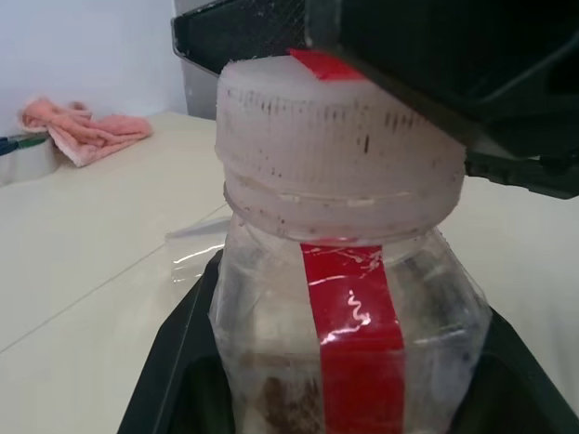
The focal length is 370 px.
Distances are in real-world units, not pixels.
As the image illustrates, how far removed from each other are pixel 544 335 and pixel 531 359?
0.966ft

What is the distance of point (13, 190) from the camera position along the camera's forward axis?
1.583 feet

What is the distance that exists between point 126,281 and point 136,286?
0.013 metres

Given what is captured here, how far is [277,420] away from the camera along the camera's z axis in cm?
5.9

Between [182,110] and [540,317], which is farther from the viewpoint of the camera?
[182,110]

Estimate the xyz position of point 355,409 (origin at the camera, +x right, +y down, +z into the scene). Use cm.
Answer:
(1.1, 3.1, 5.8)

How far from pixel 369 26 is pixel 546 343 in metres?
0.332

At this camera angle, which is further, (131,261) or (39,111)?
(39,111)

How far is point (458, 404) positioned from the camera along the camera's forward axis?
6.1 centimetres

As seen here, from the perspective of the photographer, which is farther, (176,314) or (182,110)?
(182,110)

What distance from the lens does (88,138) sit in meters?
0.567

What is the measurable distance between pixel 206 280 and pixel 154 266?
0.312m

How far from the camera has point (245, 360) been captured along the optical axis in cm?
5.7

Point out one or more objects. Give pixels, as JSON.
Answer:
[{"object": "bottle", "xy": [350, 303]}]

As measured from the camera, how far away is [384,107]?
5.5cm

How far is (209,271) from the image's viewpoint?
0.233 ft

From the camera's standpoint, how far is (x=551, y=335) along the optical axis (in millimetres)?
291

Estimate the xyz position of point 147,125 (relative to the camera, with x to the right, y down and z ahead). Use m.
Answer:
(-0.257, -0.165, 0.660)
